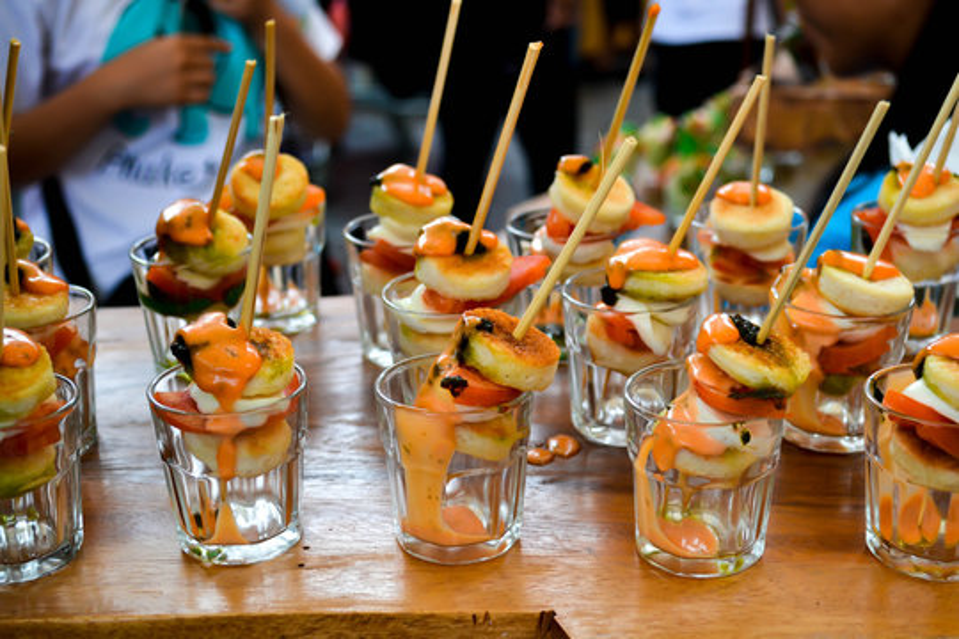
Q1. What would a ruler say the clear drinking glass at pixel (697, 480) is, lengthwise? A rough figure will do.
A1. It's 81 millimeters long.

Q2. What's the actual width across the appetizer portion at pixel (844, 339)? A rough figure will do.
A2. My estimate is 51 millimeters.

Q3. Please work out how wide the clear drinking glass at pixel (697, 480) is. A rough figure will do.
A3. Just about 57 millimeters.

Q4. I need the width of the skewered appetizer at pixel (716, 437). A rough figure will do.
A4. 44 millimeters, roughly.

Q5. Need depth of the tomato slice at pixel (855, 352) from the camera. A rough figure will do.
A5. The tomato slice at pixel (855, 352) sits about 667 millimeters away.

